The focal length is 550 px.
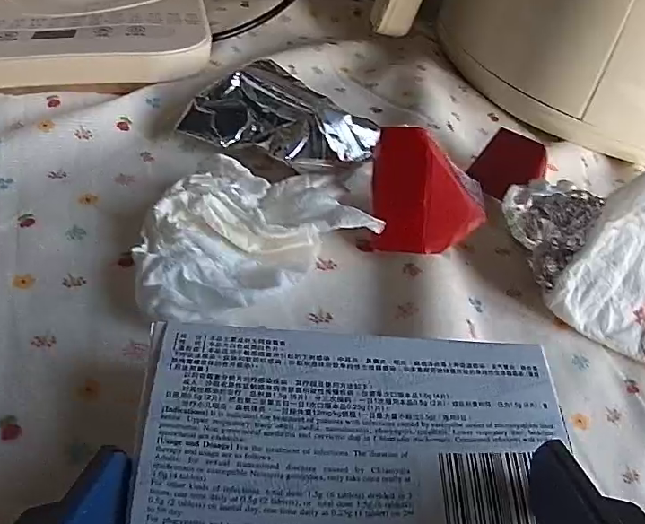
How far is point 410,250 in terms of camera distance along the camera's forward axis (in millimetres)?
202

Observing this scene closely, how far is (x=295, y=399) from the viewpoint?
0.392 ft

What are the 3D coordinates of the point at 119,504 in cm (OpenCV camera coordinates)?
(-4.2, 4.9, 10.0)

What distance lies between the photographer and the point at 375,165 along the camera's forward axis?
204mm

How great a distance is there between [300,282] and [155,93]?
13.1 cm

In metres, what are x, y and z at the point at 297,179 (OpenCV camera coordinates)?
(-0.010, -0.032, 0.212)

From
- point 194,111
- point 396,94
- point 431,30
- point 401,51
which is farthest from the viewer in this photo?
point 431,30

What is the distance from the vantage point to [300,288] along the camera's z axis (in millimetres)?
189

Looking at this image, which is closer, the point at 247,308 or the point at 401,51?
the point at 247,308

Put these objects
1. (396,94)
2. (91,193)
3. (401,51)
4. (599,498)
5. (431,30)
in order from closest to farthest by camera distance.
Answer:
(599,498) < (91,193) < (396,94) < (401,51) < (431,30)

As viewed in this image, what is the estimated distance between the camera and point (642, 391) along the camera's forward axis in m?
0.19

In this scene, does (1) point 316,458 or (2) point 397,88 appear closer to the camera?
(1) point 316,458

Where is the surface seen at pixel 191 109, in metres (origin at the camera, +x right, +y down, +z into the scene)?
(-0.058, -0.068, 0.233)

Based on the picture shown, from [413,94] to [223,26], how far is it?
13.7 centimetres

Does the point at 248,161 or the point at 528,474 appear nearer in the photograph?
the point at 528,474

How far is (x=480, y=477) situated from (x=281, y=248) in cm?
10.3

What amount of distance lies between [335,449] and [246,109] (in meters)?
0.17

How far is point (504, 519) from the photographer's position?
104 millimetres

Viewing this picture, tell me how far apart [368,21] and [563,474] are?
14.92 inches

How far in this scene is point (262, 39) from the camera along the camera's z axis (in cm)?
35.1

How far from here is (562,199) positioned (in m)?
0.21

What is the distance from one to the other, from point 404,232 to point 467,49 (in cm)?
21.4

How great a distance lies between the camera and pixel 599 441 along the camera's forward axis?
164 millimetres
